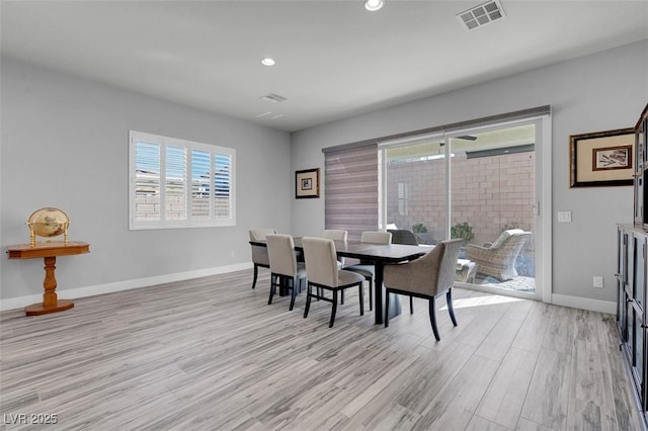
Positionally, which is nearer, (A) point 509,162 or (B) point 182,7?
(B) point 182,7

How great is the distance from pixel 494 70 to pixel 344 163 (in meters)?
2.77

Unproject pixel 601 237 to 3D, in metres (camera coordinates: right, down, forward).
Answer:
(3.02, 0.24, 3.33)

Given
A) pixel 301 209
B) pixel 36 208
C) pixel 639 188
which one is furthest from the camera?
pixel 301 209

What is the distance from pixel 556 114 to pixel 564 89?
284mm

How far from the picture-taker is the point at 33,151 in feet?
12.1

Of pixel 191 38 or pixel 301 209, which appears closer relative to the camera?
pixel 191 38

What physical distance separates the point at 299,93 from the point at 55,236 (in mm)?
3563

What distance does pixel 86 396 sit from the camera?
1887 millimetres

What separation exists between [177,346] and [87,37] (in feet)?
10.2

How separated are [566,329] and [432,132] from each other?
9.59 feet

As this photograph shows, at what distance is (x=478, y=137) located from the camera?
167 inches

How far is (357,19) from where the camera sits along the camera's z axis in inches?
108

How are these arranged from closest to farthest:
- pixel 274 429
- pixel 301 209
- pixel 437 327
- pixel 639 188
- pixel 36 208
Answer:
pixel 274 429, pixel 639 188, pixel 437 327, pixel 36 208, pixel 301 209

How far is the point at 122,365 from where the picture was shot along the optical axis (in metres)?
2.26

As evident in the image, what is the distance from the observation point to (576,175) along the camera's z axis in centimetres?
346

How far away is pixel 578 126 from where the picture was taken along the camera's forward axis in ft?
11.3

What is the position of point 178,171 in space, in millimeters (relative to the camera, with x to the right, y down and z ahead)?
(-2366, -717, 4992)

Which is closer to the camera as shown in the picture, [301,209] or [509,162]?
[509,162]

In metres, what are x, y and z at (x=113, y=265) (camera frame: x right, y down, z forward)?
(-2.96, 0.71, 4.32)

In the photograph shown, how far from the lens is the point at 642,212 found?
2.08 meters

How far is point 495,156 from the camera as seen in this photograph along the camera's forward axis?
4078mm

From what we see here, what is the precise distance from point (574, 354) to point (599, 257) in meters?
1.59
